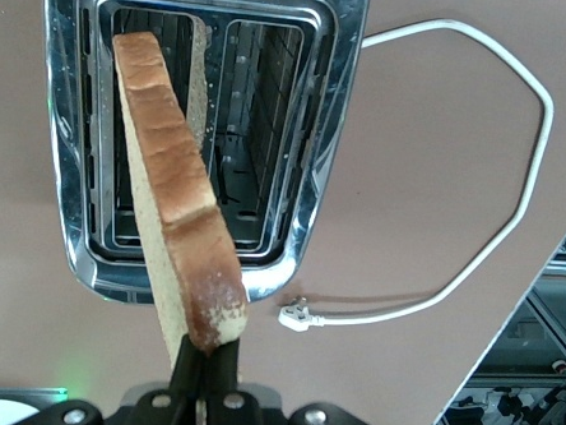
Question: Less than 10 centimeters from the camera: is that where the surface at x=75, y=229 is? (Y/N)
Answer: N.

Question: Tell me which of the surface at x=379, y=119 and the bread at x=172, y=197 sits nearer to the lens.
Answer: The bread at x=172, y=197.

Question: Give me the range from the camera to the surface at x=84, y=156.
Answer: 25.0 centimeters.

